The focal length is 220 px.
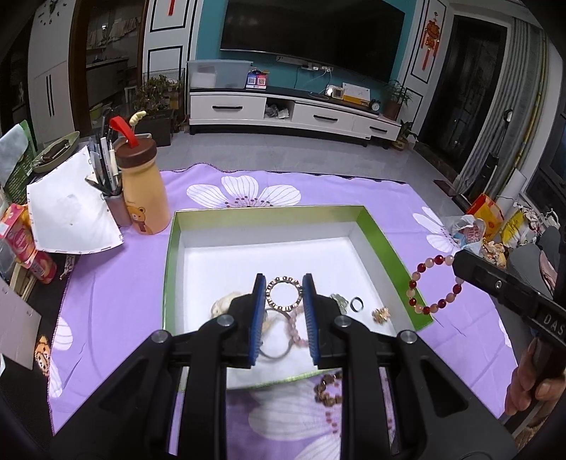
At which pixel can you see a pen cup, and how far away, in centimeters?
(113, 198), 25.5 centimeters

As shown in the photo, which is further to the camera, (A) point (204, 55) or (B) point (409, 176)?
(B) point (409, 176)

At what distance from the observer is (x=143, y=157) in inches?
8.88

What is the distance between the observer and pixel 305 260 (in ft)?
1.046

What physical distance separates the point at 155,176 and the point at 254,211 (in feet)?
0.502

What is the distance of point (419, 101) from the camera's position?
1.950m

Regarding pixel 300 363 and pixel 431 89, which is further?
pixel 431 89

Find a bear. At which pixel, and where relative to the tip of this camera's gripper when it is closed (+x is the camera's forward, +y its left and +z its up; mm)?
[138,217], offset (142, 215, 44)

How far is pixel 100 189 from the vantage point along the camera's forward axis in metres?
0.234

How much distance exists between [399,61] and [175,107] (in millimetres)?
2269

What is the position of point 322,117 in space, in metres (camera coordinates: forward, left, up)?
(1.701, -0.343, 0.919)

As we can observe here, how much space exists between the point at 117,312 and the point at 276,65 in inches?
80.56

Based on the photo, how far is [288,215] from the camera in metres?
0.297

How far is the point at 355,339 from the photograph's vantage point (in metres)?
0.068

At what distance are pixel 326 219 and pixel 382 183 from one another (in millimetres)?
329

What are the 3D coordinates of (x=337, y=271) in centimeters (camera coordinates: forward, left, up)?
(31.3, -8.1, -7.1)

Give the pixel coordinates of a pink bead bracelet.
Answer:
(293, 330)

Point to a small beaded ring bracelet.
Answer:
(283, 296)

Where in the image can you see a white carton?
[14,318]

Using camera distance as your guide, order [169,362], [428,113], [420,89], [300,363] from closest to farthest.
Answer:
[169,362] < [300,363] < [420,89] < [428,113]

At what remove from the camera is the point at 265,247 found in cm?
32.3

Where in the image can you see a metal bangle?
(274,350)

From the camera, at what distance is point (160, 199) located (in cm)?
28.4
